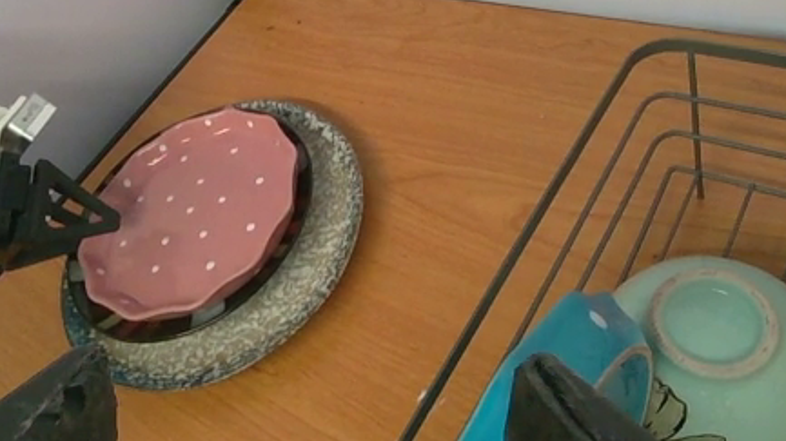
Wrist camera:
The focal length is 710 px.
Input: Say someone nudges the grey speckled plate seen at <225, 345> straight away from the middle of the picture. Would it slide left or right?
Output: Left.
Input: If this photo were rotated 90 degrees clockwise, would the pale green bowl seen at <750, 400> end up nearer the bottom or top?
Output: Bottom.
